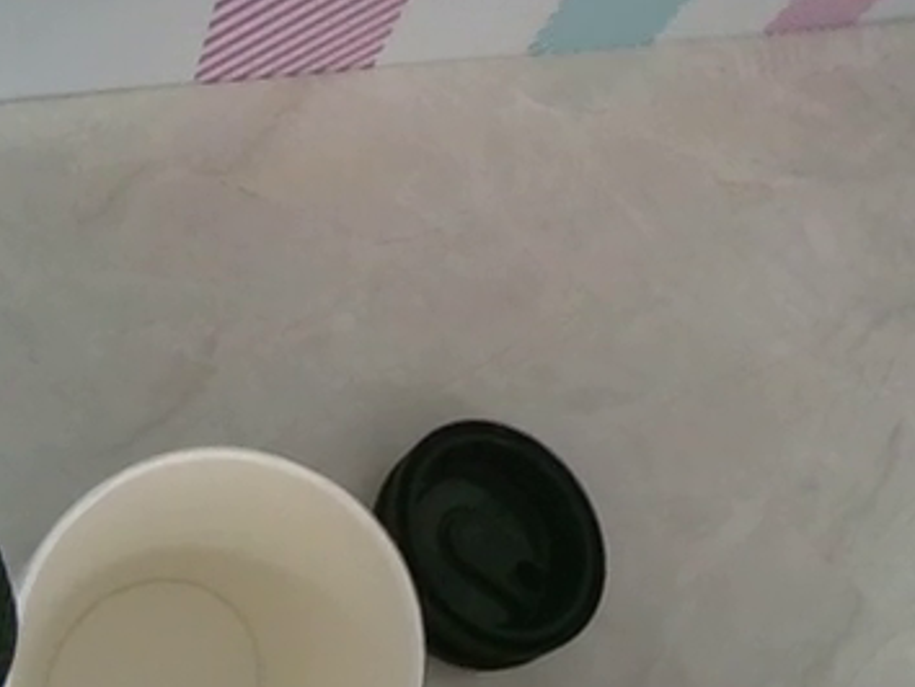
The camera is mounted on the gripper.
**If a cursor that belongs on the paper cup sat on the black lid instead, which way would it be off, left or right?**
right

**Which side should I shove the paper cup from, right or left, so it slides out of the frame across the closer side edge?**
right

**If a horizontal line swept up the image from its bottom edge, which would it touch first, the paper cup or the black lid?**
the paper cup

